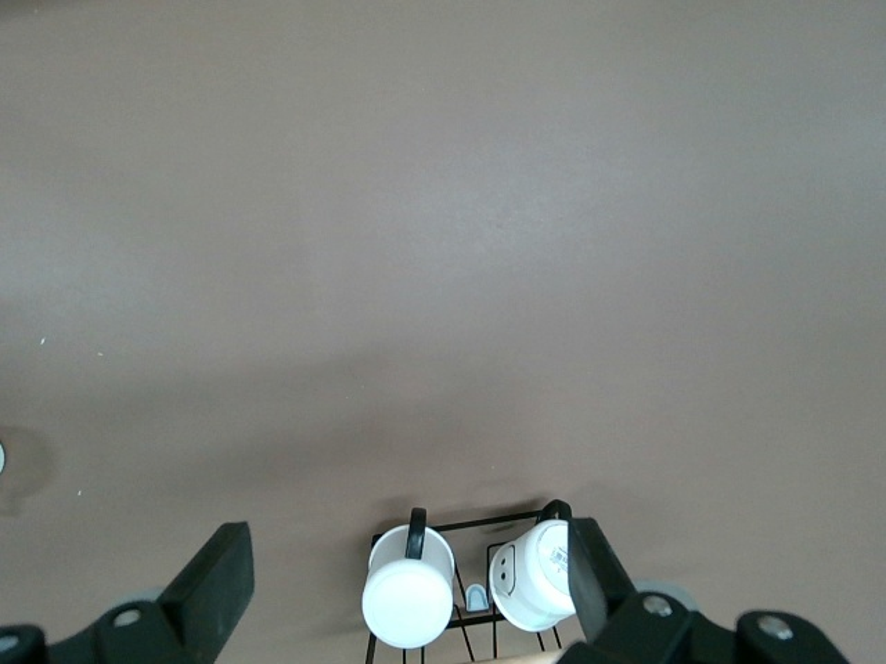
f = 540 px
To reach the cup near (x=407, y=594), the hand has to go left.
Going by the hand-eye camera, the hand must shift toward the cup near (x=407, y=594) down.
The fingertips would draw level with the cup near (x=407, y=594) after a forward move of 31.2 centimeters.
